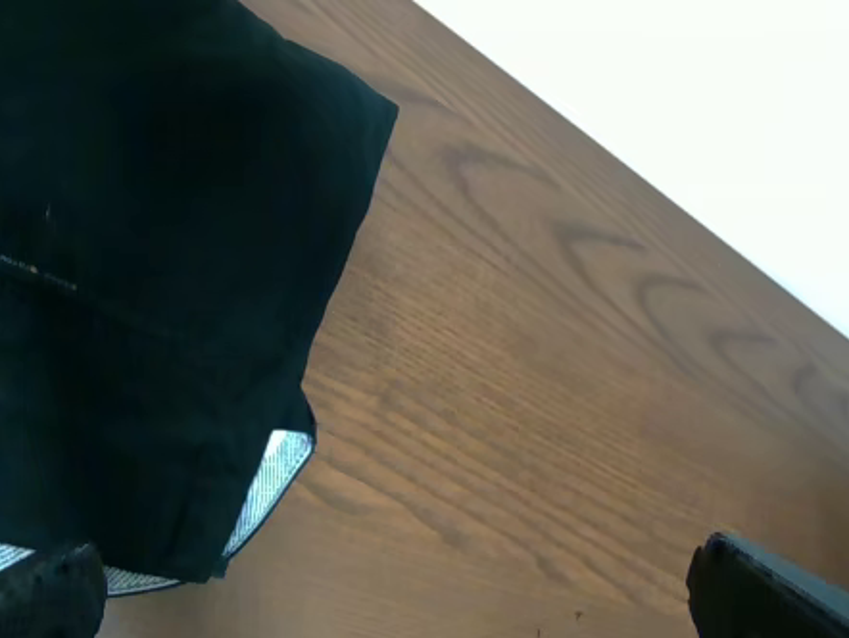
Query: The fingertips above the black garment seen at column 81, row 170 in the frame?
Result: no
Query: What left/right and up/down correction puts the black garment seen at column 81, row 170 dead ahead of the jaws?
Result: left by 12.3 cm and up by 2.8 cm
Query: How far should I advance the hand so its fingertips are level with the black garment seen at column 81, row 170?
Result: ~17.5 cm
